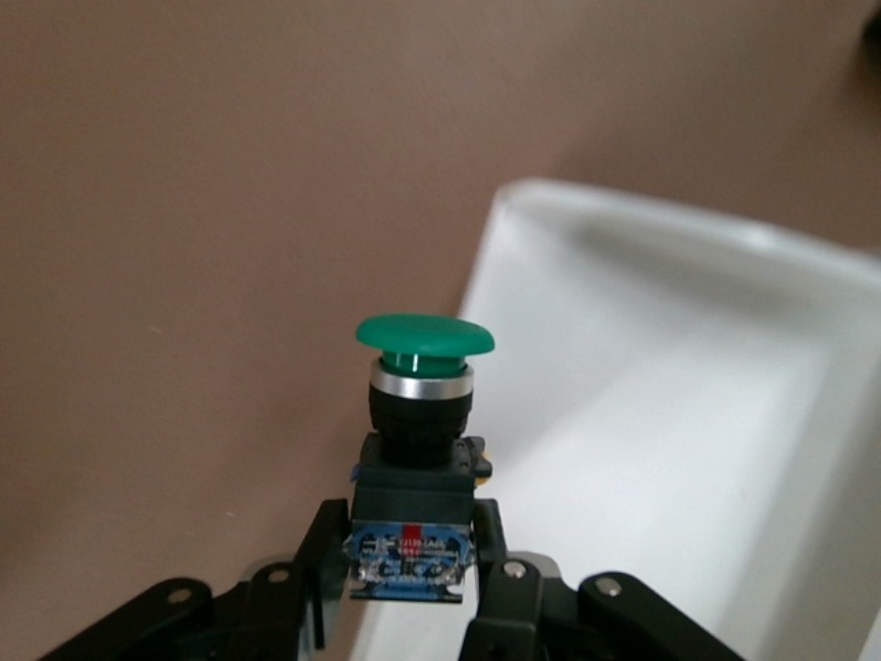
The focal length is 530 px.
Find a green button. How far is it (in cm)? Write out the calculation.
Pixel: (420, 344)
Edge pixels: (370, 346), (493, 346)
Span in the image = 493 − 370 = 123 px
True span ≈ 3.3 cm
Distance from the camera = focal length × true span ÷ span in the image = 530 × 3.3 ÷ 123 = 14.2 cm
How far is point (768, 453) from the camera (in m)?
0.256
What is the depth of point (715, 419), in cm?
26.9
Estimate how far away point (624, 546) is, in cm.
27.6
